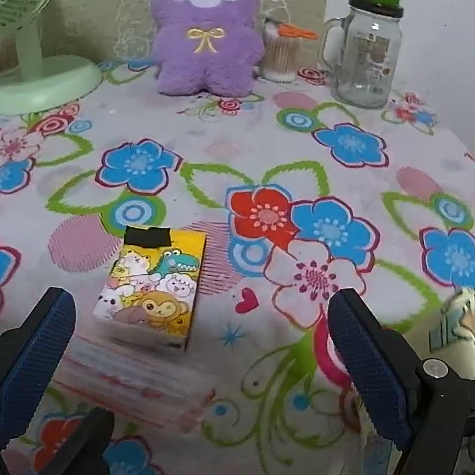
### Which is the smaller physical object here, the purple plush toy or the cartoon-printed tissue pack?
cartoon-printed tissue pack

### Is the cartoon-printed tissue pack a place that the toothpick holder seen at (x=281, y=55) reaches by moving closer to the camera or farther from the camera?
closer

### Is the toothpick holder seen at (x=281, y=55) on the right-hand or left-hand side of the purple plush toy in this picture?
right

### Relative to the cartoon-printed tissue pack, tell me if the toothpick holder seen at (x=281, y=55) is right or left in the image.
right

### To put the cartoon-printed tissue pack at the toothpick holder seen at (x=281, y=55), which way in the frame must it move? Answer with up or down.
up

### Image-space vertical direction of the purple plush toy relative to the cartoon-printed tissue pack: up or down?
up

